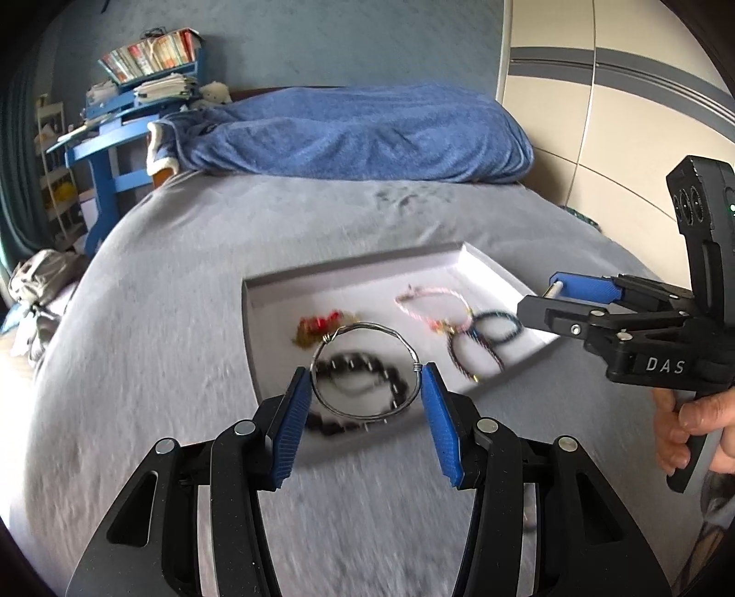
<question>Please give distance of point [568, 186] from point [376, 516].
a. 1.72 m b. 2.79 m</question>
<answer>a</answer>
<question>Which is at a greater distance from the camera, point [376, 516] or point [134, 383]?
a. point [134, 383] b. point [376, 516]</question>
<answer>a</answer>
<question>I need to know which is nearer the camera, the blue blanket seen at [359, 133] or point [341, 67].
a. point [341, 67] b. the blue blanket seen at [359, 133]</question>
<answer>b</answer>
